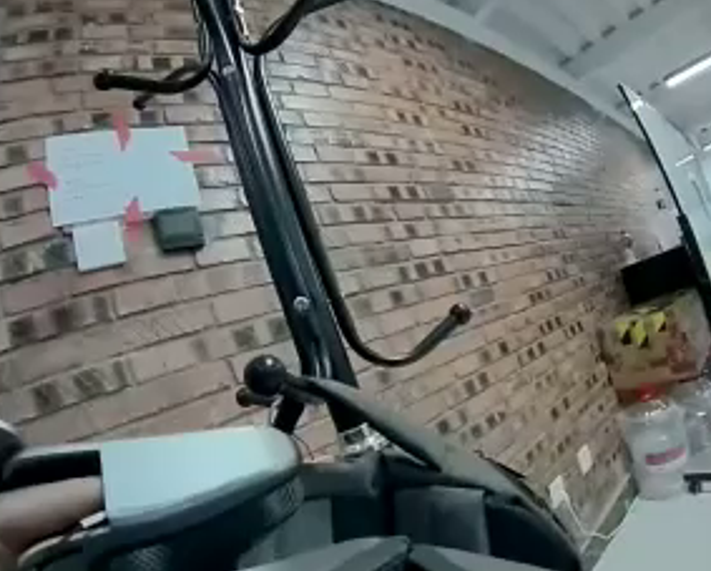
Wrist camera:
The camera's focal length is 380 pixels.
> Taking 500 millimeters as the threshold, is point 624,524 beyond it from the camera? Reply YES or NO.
YES
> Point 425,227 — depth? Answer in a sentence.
As far as I can tell, point 425,227 is 1088 millimeters from the camera.
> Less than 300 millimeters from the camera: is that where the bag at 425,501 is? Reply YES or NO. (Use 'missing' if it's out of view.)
YES
